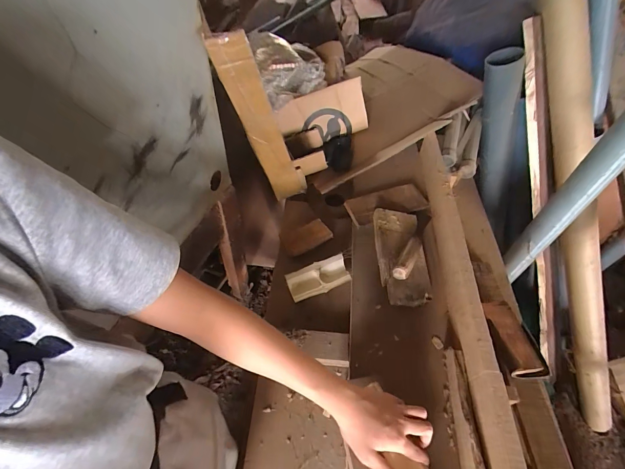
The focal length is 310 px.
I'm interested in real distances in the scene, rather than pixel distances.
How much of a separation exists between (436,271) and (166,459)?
55.6 cm

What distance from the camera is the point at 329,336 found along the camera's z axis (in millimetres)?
571

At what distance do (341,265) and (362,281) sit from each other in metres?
0.061

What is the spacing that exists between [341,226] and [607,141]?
1.695 ft

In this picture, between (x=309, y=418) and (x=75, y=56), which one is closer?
(x=75, y=56)

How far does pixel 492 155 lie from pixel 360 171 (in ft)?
1.605

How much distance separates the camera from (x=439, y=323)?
56.7cm

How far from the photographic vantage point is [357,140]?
0.889 meters

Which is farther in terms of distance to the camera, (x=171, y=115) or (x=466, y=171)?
(x=466, y=171)

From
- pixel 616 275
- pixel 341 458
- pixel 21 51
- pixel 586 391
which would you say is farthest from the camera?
pixel 616 275

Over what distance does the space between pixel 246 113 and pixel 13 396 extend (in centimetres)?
56.2

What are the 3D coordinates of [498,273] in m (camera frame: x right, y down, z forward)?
(0.454, 0.095, 0.748)

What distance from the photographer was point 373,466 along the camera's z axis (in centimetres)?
35.6

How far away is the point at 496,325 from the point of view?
60.6 centimetres

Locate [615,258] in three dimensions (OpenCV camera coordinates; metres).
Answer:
(1.160, 0.091, 1.175)

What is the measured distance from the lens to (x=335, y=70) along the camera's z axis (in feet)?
3.560

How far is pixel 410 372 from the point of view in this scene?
0.518 metres

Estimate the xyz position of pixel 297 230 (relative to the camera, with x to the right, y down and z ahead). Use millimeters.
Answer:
(-37, -11, 743)

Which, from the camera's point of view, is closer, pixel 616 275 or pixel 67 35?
pixel 67 35

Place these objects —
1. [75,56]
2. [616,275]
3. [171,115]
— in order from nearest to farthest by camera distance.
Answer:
1. [75,56]
2. [171,115]
3. [616,275]

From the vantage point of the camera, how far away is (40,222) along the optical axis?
17.3cm

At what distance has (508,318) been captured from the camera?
1.998 ft

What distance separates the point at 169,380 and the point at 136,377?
125 mm
